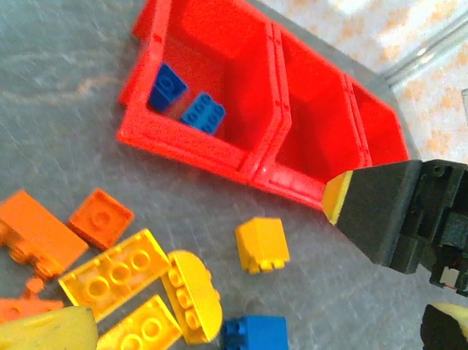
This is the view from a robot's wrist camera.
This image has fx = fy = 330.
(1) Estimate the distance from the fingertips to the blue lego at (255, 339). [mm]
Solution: Approximately 161 mm.
